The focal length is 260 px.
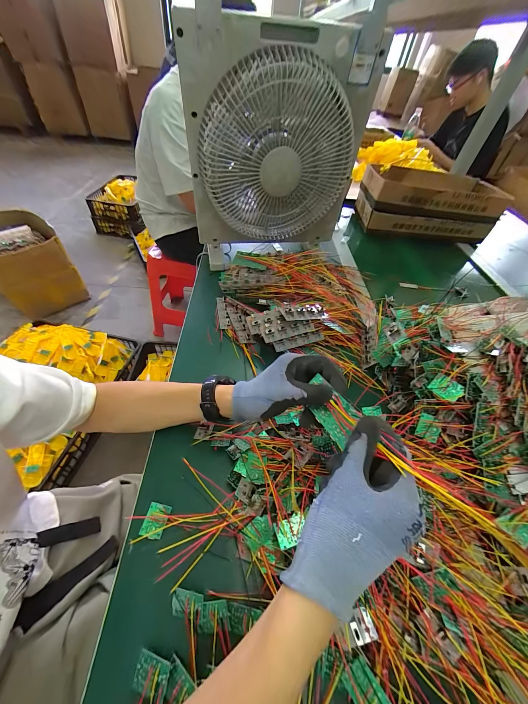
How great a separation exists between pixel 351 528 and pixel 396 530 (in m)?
0.030

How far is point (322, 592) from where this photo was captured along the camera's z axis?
0.168m

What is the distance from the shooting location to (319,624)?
16.5 centimetres

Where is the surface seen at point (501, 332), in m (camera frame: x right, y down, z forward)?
(0.340, -0.027, 0.381)

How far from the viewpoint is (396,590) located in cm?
25.6

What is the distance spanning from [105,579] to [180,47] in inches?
33.32

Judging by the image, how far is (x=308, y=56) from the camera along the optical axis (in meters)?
0.479

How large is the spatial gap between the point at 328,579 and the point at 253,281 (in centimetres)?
49.7

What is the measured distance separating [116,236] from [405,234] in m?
2.245

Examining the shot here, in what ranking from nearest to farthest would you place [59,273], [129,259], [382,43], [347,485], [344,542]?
[344,542]
[347,485]
[382,43]
[59,273]
[129,259]

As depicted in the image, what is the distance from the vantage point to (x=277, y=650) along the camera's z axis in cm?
16.1

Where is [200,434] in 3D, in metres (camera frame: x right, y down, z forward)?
(-0.097, 0.126, 0.390)

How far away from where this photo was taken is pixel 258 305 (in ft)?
1.919

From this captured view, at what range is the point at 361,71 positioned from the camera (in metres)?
0.513

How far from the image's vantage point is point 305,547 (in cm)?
18.6

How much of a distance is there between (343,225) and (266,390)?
1031 mm

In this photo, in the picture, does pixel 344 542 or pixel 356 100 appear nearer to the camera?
pixel 344 542

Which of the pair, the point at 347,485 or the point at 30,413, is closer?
the point at 347,485

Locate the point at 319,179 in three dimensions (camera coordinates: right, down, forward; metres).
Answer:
(0.121, -0.378, 0.581)

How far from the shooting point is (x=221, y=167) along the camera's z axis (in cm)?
52.5

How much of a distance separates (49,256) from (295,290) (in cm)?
156.1

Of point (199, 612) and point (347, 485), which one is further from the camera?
point (199, 612)

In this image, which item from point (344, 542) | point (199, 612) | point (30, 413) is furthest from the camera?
point (30, 413)
